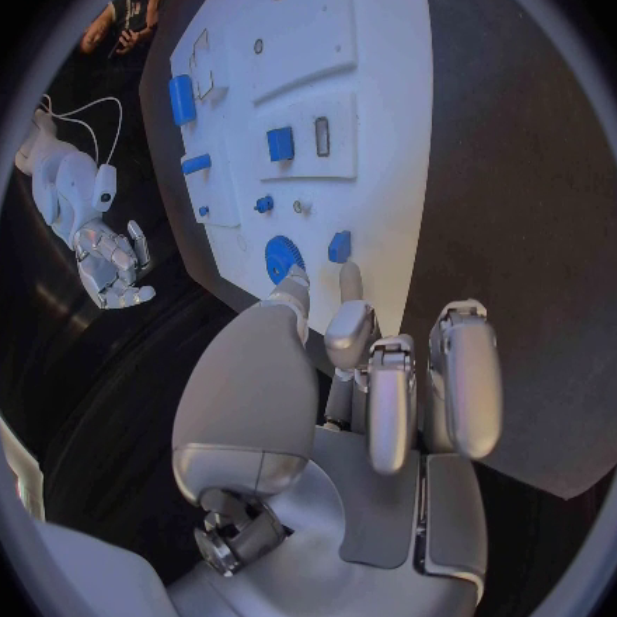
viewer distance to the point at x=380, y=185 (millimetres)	133
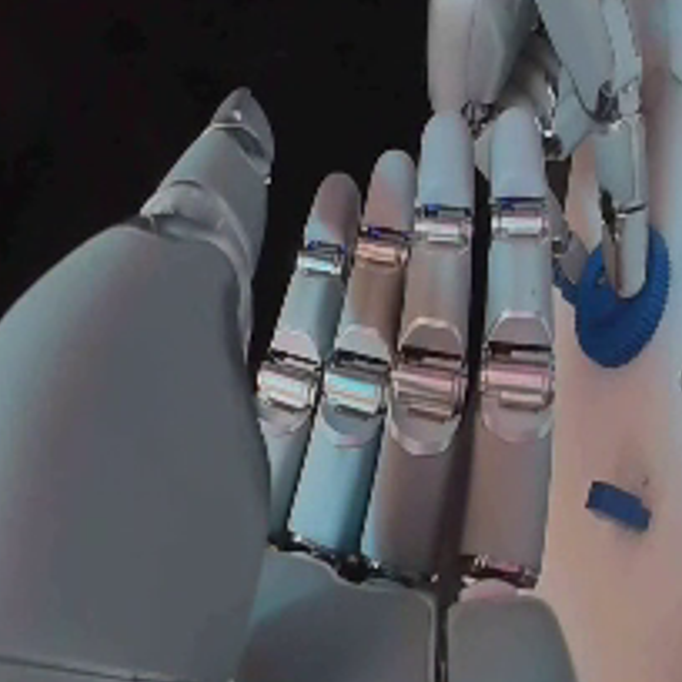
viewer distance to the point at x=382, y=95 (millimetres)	678
